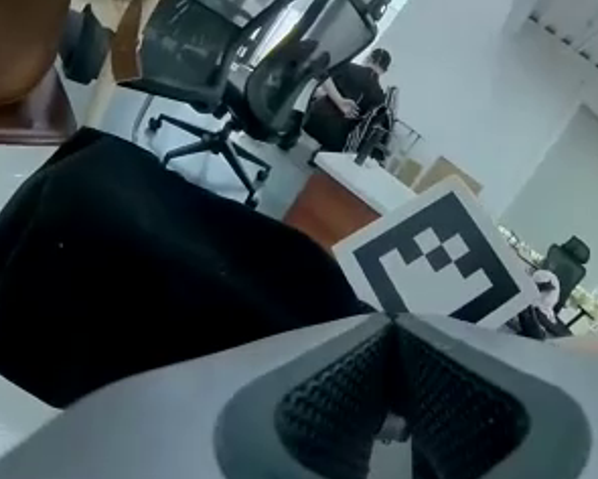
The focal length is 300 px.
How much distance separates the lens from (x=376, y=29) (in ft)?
3.777

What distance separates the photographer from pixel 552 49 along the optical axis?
2166mm

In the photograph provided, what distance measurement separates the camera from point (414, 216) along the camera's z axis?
121 mm

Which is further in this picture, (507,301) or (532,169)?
(532,169)

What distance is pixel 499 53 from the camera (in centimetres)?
246.7

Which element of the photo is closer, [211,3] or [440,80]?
[211,3]

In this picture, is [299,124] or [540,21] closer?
[299,124]

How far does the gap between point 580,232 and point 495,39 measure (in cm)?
257.9

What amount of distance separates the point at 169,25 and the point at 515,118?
3.443 metres

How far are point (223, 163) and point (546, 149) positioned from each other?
10.799 ft

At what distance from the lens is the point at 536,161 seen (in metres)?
2.648

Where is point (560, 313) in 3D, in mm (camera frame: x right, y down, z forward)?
(2604, 936, 2471)

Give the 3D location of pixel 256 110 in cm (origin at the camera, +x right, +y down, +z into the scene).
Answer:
(-18.5, -49.5, 115.8)

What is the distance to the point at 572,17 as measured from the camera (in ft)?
5.262

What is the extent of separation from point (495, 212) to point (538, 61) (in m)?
1.862

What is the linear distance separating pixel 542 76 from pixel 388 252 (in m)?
3.834

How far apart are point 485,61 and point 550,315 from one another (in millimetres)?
2780

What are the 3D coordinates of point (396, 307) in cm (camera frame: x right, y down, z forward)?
(3.7, 2.8, 11.9)

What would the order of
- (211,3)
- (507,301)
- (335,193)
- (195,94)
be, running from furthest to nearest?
(335,193) > (195,94) > (211,3) > (507,301)

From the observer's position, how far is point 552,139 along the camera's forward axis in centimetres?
249.1

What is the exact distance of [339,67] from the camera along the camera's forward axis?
1.353m

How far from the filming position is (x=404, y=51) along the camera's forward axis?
293.0cm

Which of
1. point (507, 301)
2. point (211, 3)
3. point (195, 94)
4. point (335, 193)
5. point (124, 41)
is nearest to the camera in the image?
point (507, 301)
